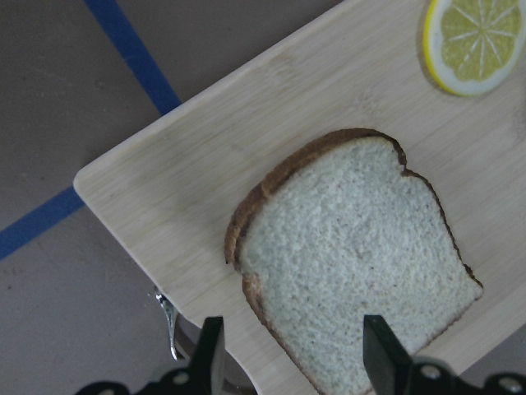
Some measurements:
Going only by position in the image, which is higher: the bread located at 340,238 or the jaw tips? the bread located at 340,238
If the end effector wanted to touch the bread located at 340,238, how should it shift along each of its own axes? right 2 centimeters, up 4 centimeters, forward 2 centimeters
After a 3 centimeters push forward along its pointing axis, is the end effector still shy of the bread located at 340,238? no
